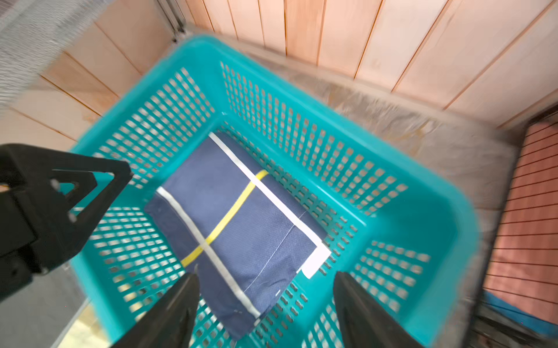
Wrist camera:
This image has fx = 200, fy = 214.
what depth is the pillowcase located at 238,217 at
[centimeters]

26.0 centimeters

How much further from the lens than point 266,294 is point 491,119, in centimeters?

3.9 centimeters

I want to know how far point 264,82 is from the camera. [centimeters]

20.4 centimeters

